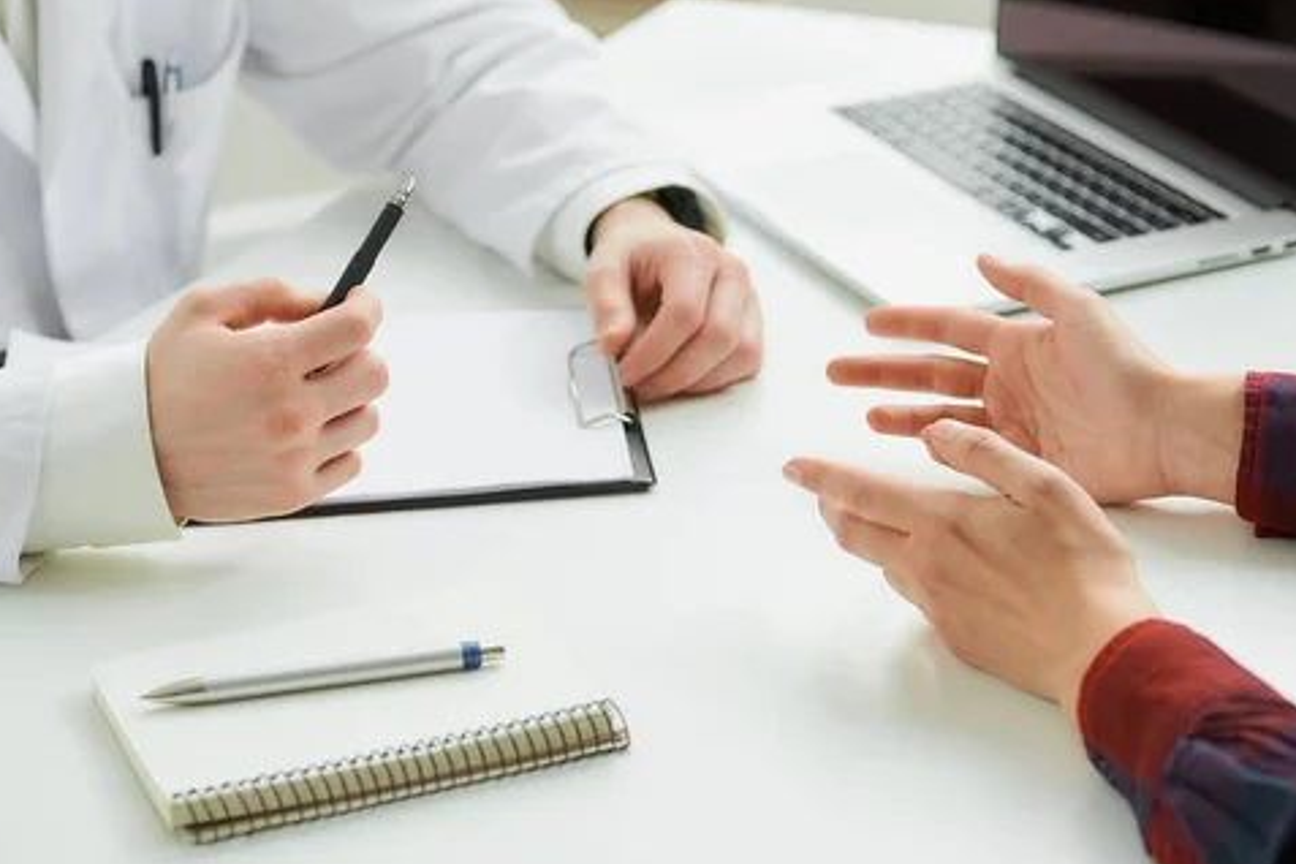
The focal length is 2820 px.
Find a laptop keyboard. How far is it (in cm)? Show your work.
Location: (1028, 167)
Edge pixels: (843, 107), (1221, 218)
Span in pixels = √((1221 - 843)² + (218 - 107)²) = 394 px
True span ≈ 21.1 cm
Distance from the camera = focal length × true span / span in pixels = 2820 × 21.1 / 394 = 151.0 cm
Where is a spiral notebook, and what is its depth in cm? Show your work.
Location: (349, 724)
Edge pixels: (120, 740), (615, 707)
Span in pixels = √((615 - 120)² + (740 - 707)²) = 496 px
True span ≈ 18.1 cm
Distance from the camera = focal length × true span / span in pixels = 2820 × 18.1 / 496 = 102.9 cm
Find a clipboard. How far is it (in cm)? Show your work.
Location: (574, 408)
Edge pixels: (292, 514), (634, 400)
Span in pixels = √((634 - 292)² + (514 - 400)²) = 360 px
True span ≈ 16.0 cm
Distance from the camera = focal length × true span / span in pixels = 2820 × 16.0 / 360 = 125.3 cm
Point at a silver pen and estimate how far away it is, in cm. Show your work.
Location: (324, 675)
Edge pixels: (142, 696), (506, 653)
Span in pixels = √((506 - 142)² + (696 - 653)²) = 367 px
True span ≈ 13.7 cm
Distance from the camera = focal length × true span / span in pixels = 2820 × 13.7 / 367 = 105.3 cm
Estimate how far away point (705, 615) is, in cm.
111.8
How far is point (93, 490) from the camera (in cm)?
115.1
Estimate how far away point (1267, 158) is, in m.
1.444
